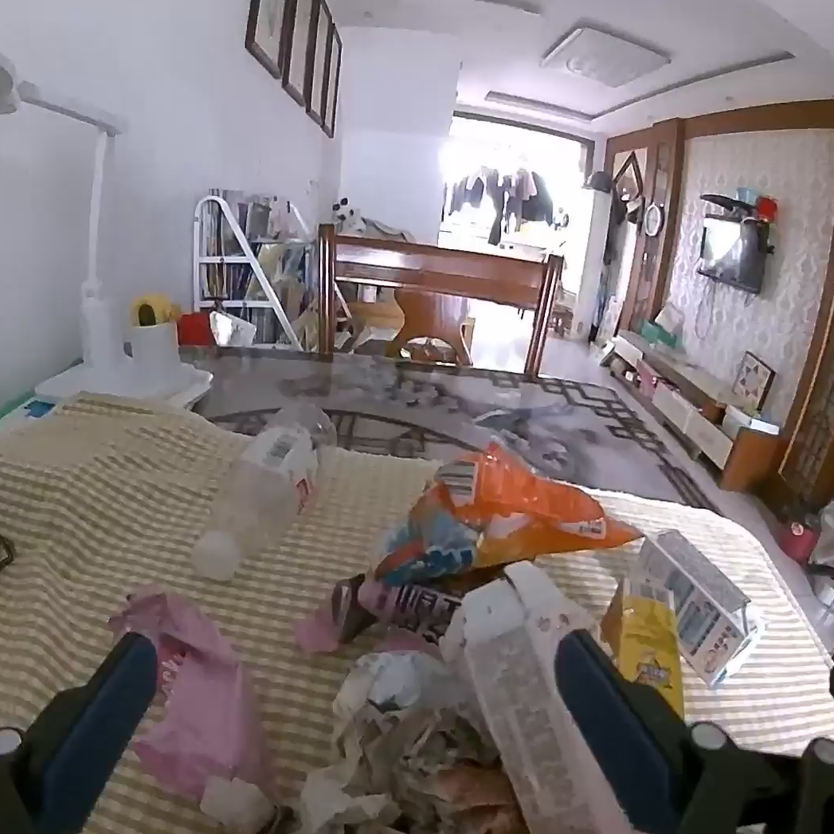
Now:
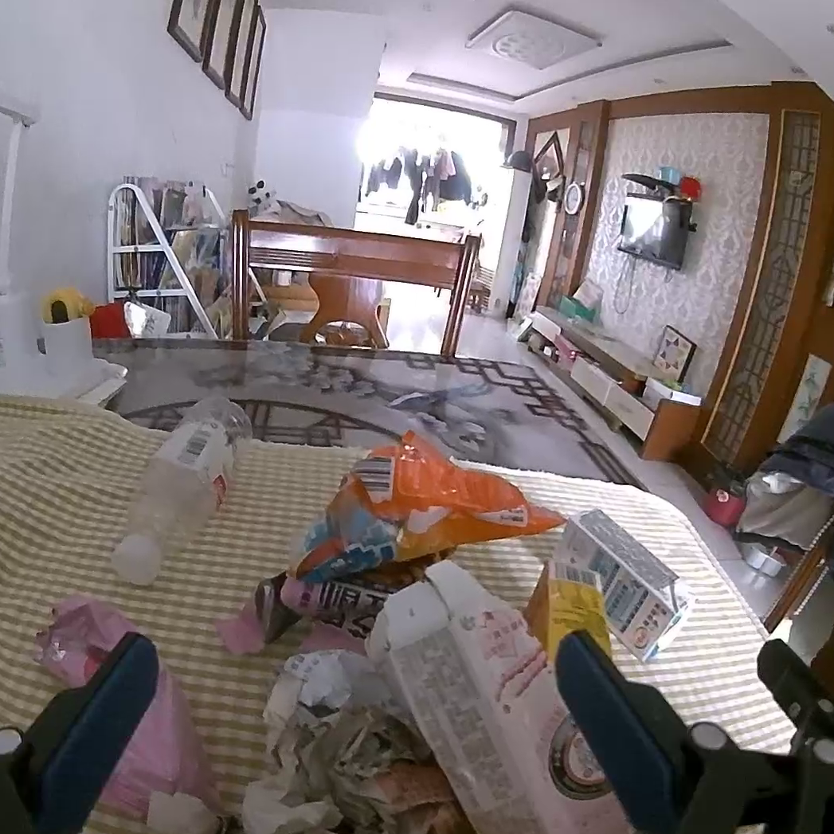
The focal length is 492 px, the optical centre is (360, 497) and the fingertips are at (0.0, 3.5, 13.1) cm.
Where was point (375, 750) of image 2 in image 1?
[440, 748]
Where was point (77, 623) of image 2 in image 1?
[151, 611]
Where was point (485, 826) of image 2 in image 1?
out of view
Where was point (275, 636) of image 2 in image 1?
[349, 637]
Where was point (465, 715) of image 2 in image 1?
[534, 717]
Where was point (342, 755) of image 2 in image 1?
[408, 750]
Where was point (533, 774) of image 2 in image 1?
[595, 783]
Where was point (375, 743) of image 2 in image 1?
[441, 741]
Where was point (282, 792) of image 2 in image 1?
[343, 781]
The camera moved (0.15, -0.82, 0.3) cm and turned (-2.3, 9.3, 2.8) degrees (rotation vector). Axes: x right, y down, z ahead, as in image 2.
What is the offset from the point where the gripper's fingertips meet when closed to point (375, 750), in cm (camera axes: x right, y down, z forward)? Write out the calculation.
Same point in image 1: (440, 748)
Lens distortion: large, but it mostly cancels out here
Corrected for the turn = (440, 748) rotated by (2.3, -9.3, -2.8) degrees = (370, 718)
Shift in y = 718 - 750 = -32 px
Pixels from centre = 718 - 497 = 221 px
Depth = (focal length · move down - pixels from centre · move ahead) / shift = (492 · (-0.82) - 221 · 0.3) / (-32) = (-403.44 - 66.3) / (-32) = -469.74 / (-32) = 14.7 cm
Right of the camera ≈ 0.5 cm
Down from the camera ≈ 8.4 cm
Offset = (right, down, depth) - fingertips = (0.5, 8.4, 14.7) - (0.0, 3.5, 13.1) = (0.5, 4.9, 1.6) cm
Between the fingers? no
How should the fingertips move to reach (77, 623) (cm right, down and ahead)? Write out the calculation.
Same point in image 1: (151, 611)
Lens distortion: too large to triangulate
Estimated depth ≈ 22.5 cm
Right of the camera ≈ -15.1 cm
Down from the camera ≈ 6.7 cm
Offset = (right, down, depth) - fingertips = (-15.1, 6.7, 22.5) - (0.0, 3.5, 13.1) = (-15.1, 3.2, 9.4) cm
Between the fingers? no
